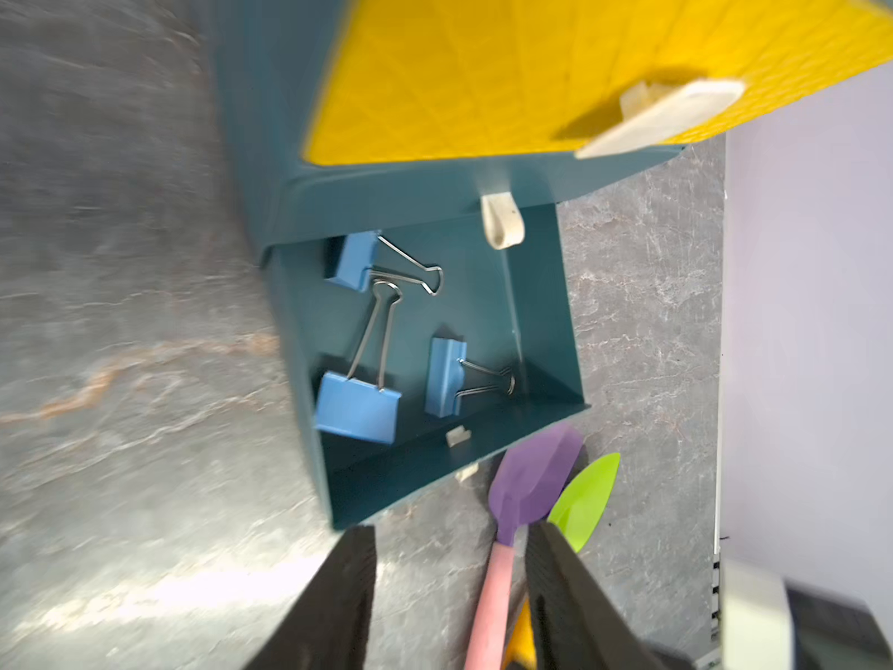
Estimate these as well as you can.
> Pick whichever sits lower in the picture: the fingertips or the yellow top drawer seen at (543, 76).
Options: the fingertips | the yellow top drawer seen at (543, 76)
the fingertips
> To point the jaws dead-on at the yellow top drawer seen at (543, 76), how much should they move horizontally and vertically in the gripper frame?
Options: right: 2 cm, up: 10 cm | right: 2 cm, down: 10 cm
right: 2 cm, up: 10 cm
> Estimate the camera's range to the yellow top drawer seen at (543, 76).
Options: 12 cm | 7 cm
7 cm
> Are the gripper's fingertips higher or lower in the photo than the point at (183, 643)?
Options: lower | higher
higher
